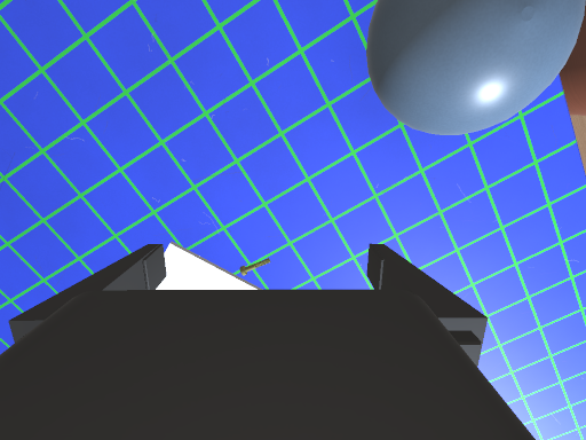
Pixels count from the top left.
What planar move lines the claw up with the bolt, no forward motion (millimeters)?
10 millimetres to the left, 14 millimetres down
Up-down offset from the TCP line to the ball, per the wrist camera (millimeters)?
83 millimetres up
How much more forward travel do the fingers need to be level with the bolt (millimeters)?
22 millimetres
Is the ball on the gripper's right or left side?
Right
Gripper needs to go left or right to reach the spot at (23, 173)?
Left
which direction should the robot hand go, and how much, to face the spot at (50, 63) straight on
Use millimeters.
102 millimetres to the left, 93 millimetres up
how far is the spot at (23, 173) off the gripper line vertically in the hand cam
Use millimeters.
41 millimetres up
